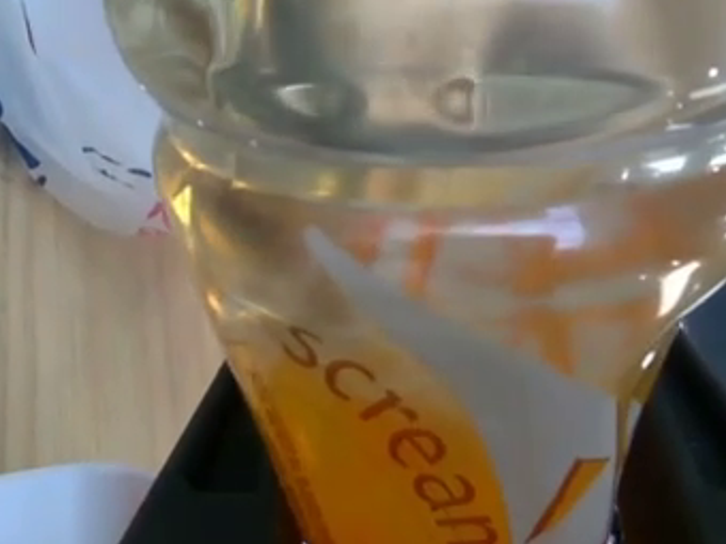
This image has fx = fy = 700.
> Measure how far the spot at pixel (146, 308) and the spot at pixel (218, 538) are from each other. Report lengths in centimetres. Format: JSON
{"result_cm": 23.3}
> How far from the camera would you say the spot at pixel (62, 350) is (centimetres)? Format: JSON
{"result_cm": 22.4}
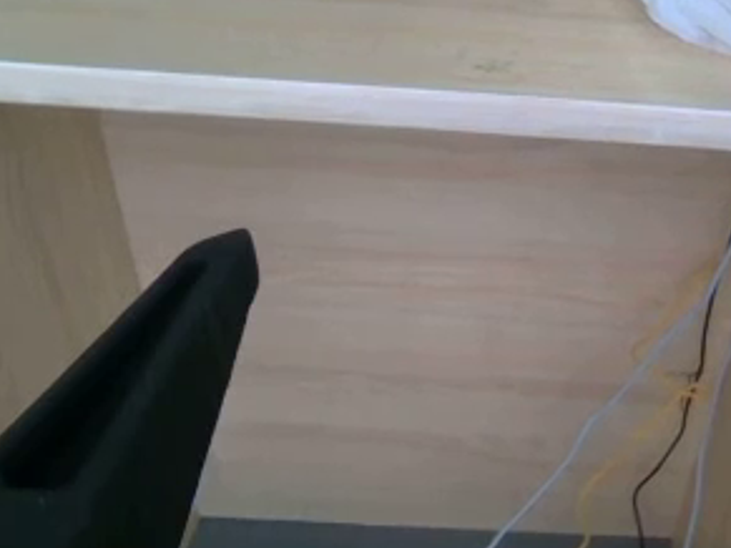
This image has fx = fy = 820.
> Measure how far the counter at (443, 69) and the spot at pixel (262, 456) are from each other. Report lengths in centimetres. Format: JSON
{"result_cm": 95.9}
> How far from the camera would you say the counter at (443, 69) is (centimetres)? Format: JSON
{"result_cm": 38.0}
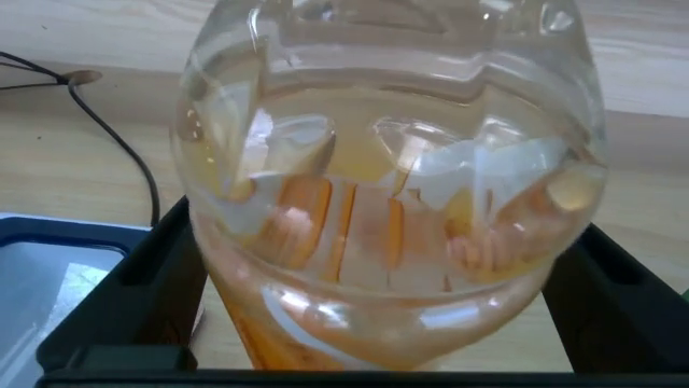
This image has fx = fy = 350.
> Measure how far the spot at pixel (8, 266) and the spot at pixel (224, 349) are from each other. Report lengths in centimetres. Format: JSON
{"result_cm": 10.6}
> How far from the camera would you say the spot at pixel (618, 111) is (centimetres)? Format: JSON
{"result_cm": 45.2}
